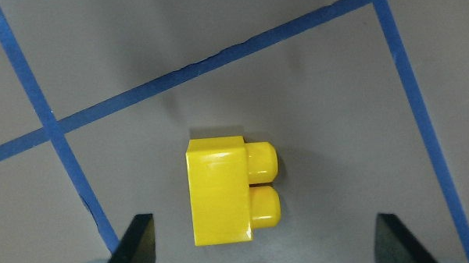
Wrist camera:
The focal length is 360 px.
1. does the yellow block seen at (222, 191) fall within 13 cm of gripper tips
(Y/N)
Y.
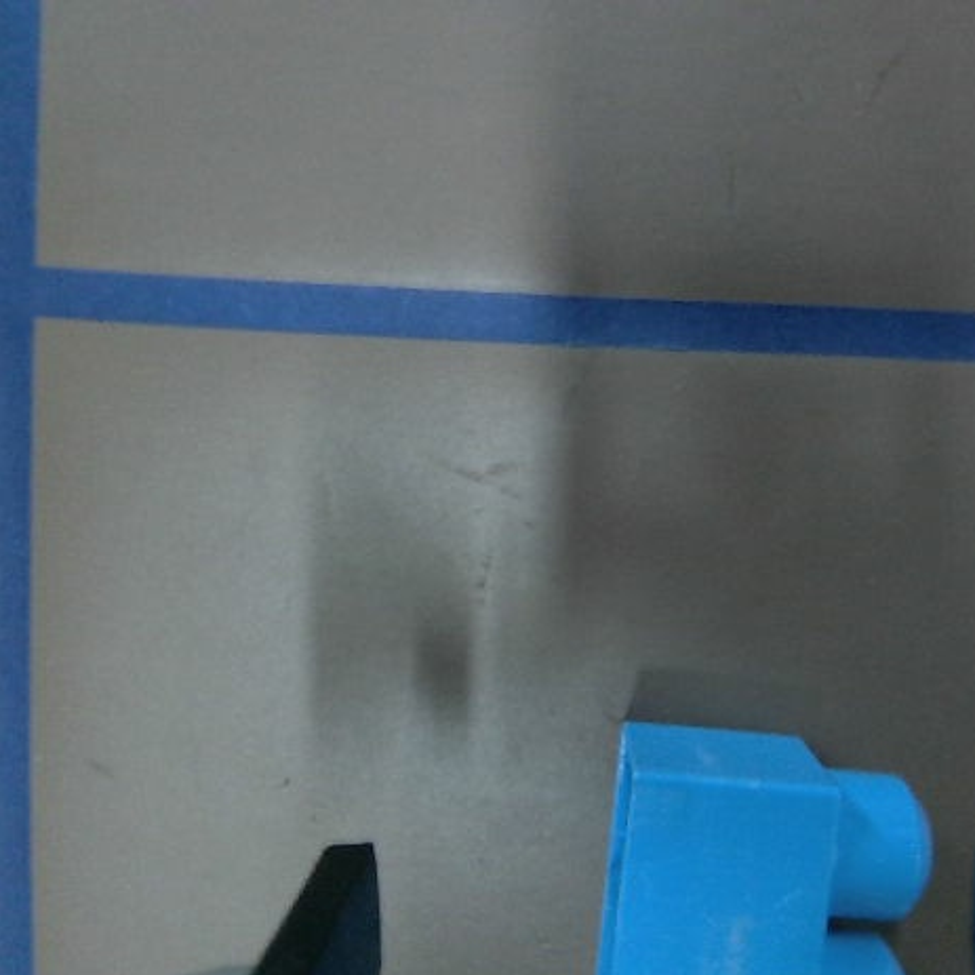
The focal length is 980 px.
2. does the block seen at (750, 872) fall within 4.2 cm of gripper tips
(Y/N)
Y.
